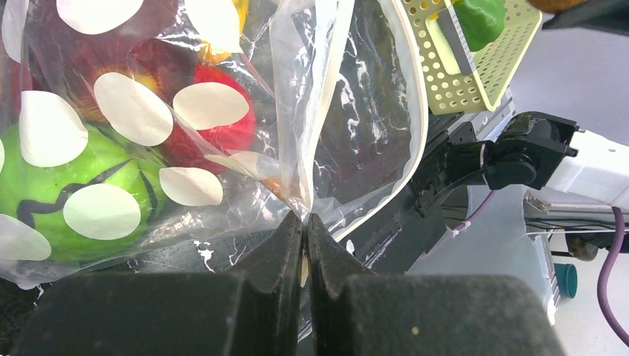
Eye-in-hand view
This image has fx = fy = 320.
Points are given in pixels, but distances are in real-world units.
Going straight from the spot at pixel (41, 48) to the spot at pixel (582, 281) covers 305.6 cm.
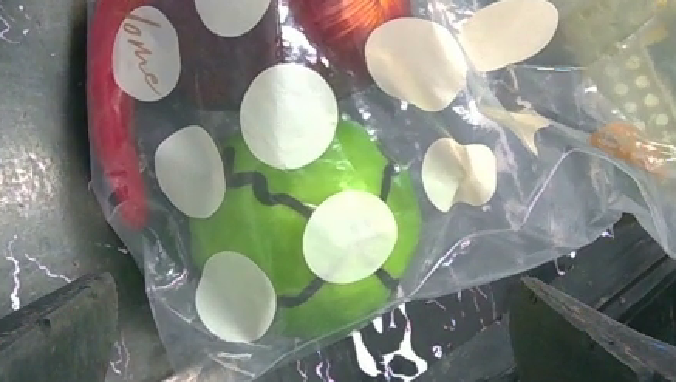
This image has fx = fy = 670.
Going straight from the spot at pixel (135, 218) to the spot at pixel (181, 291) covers 2.8 cm.
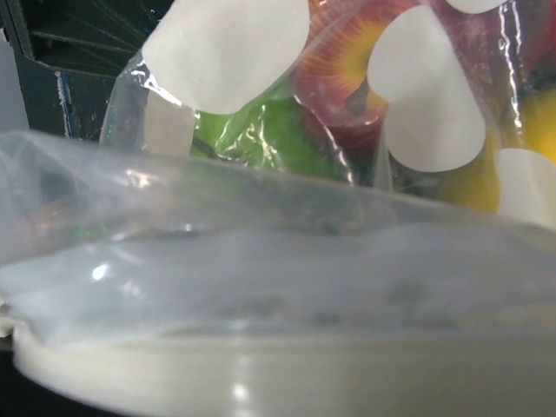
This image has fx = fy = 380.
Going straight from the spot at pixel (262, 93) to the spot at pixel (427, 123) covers 6.4 cm.
